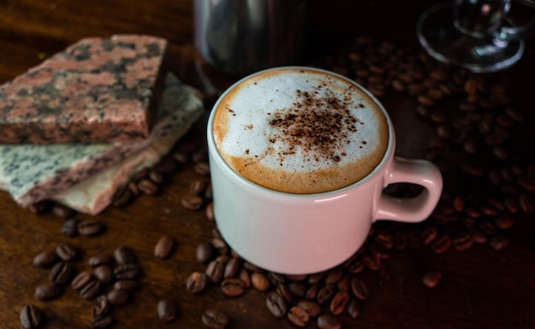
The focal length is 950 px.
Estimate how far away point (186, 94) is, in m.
0.54
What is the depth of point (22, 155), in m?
0.50
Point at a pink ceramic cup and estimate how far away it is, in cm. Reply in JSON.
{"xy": [314, 214], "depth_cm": 41.7}
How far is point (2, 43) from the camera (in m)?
0.58
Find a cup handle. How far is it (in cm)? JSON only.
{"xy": [412, 203], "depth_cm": 46.7}
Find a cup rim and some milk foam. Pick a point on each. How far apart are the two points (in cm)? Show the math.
Cup rim: at (264, 189), depth ≈ 41.1 cm
Milk foam: at (301, 130), depth ≈ 42.7 cm
Gap in the image plane ≈ 3.1 cm
Depth gap = 42.7 - 41.1 = 1.6 cm
Straight-line distance = sqrt(gap in the image plane^2 + depth gap^2) = sqrt(3.1^2 + 1.6^2) = 3.5 cm
